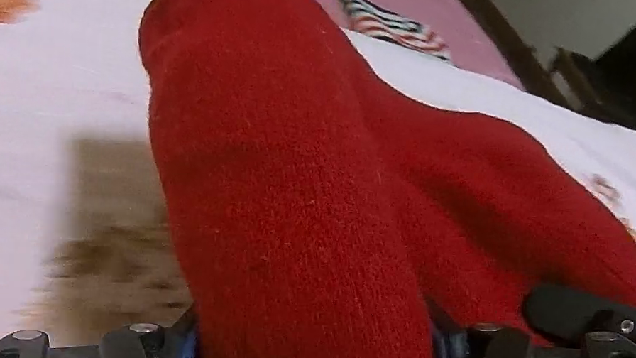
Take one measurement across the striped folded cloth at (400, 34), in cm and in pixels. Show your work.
True size: about 27.7 cm
Endpoints: (337, 3), (450, 59)
Size in the image = sqrt((450 - 337)^2 + (59 - 3)^2) = 126 px
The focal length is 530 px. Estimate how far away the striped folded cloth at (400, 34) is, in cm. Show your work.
Distance from the camera = focal length * true size / size in the image = 530 * 27.7 / 126 = 116.5 cm
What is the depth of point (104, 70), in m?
0.330
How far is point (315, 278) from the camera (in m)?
0.114
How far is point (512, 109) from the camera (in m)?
0.553
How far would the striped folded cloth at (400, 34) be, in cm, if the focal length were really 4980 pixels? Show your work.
Distance from the camera = focal length * true size / size in the image = 4980 * 27.7 / 126 = 1094.8 cm
